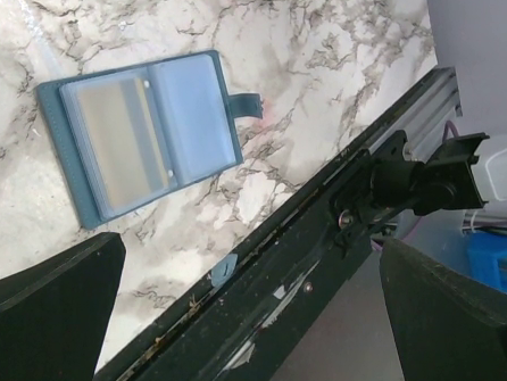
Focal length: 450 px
Do you know how wide the small blue card holder is (centimetres)? Round it. Tell me briefly.
Close to 10 centimeters.
